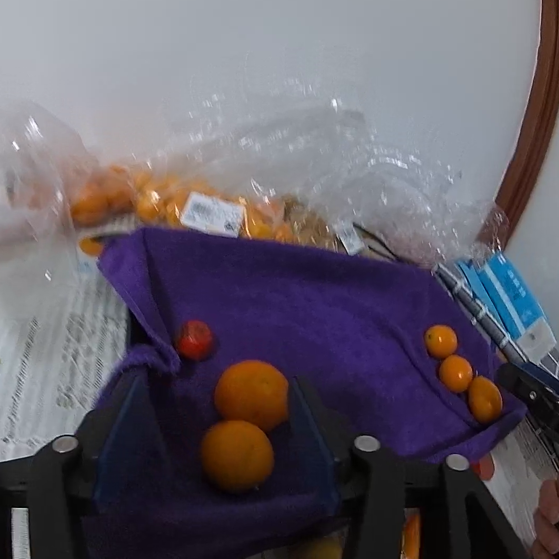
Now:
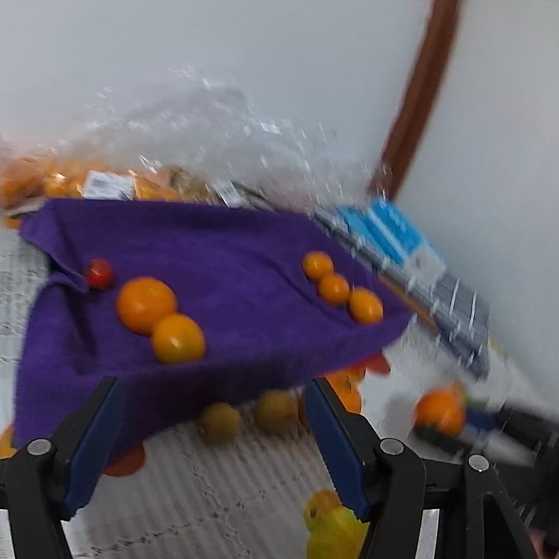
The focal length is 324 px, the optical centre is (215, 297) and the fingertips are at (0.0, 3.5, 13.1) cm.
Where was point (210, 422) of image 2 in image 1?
out of view
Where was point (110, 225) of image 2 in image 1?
[213, 267]
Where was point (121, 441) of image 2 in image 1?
out of view
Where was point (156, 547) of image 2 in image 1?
out of view
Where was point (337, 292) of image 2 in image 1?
[459, 379]
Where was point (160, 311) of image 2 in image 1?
[270, 412]
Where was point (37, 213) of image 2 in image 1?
[124, 239]
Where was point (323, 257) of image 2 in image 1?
[449, 332]
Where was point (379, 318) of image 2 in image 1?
[497, 414]
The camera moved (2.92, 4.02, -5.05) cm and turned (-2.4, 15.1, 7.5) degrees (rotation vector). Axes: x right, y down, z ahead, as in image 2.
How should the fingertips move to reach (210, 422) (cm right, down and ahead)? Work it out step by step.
Match in image 1: out of view, so can't triangulate
Depth by eye ~ 16.5 cm
Right of the camera ~ -0.3 cm
Down from the camera ~ 6.7 cm
From the fingertips = (right, down, depth) - fingertips = (-0.3, 6.7, 16.5) - (0.0, 3.5, 13.1) = (-0.3, 3.2, 3.4) cm
Between the fingers? no
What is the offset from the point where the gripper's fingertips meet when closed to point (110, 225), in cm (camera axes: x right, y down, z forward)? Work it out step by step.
Match in image 1: (213, 267)
Lens distortion: too large to triangulate
Depth by eye ~ 29.4 cm
Right of the camera ~ -10.0 cm
Down from the camera ~ -7.0 cm
From the fingertips = (right, down, depth) - fingertips = (-10.0, -7.0, 29.4) - (0.0, 3.5, 13.1) = (-10.0, -10.5, 16.3) cm
Between the fingers? no
